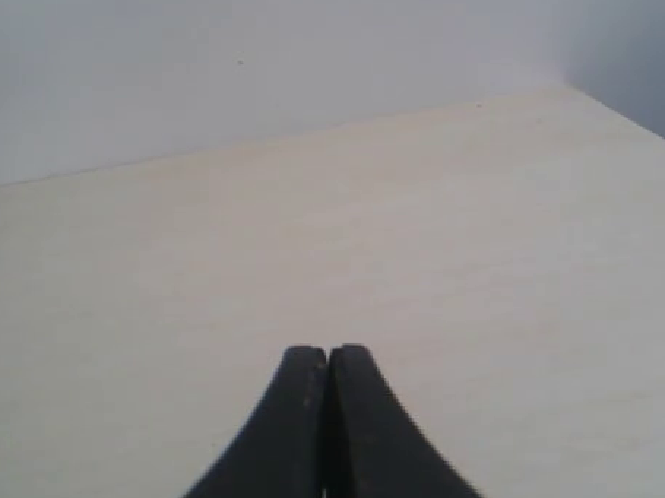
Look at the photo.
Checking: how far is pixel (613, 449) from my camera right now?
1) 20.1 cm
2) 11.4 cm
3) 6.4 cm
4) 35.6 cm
4)
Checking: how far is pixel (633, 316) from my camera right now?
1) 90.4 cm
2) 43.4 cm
2)
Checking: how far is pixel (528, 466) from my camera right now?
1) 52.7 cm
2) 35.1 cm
2)
